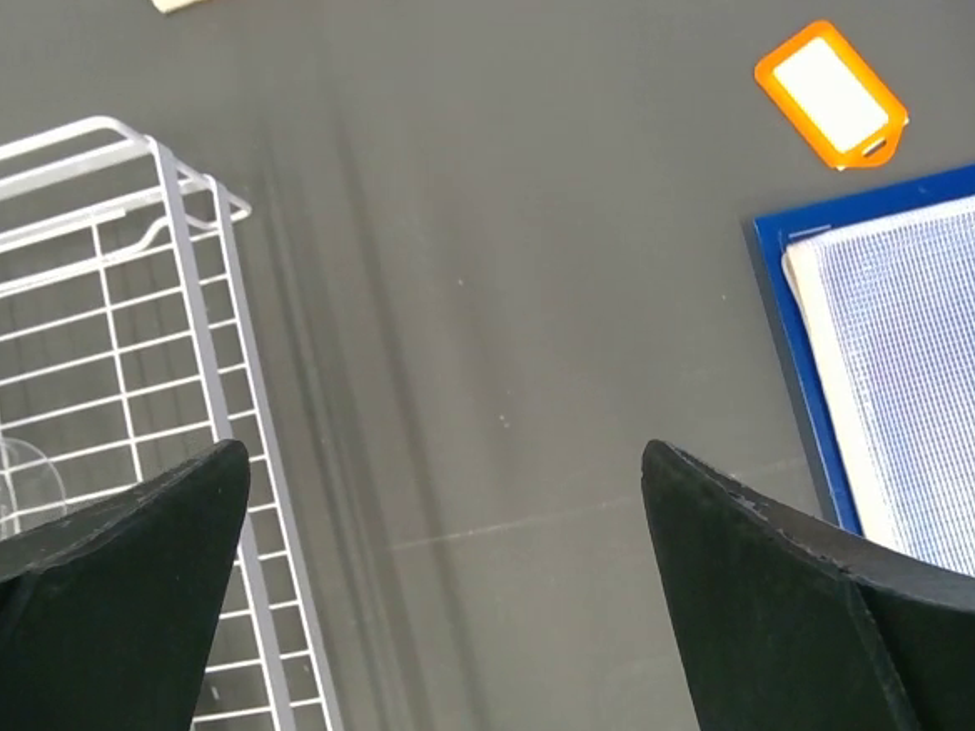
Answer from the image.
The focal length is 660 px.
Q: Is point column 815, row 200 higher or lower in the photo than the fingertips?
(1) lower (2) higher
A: 2
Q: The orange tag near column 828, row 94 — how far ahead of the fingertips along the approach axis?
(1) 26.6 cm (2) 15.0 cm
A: 1
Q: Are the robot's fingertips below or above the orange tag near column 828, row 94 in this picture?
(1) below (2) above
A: 1
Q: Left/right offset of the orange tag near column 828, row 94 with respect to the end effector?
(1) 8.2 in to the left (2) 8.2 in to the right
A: 2
